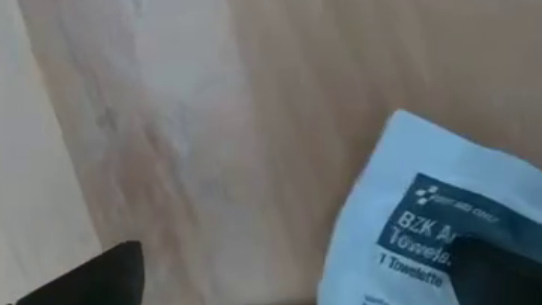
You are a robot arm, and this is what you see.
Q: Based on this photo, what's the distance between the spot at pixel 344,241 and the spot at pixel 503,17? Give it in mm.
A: From the spot at pixel 344,241 to the spot at pixel 503,17 it is 53 mm.
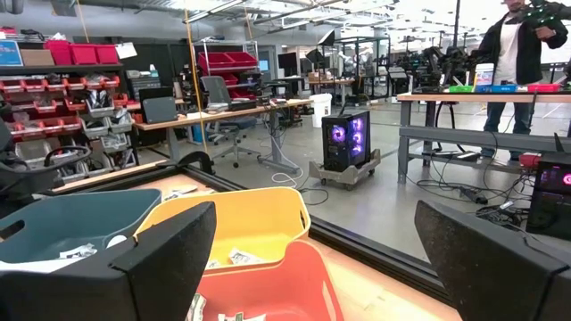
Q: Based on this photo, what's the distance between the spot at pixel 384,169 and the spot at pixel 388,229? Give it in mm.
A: From the spot at pixel 384,169 to the spot at pixel 388,229 it is 1188 mm.
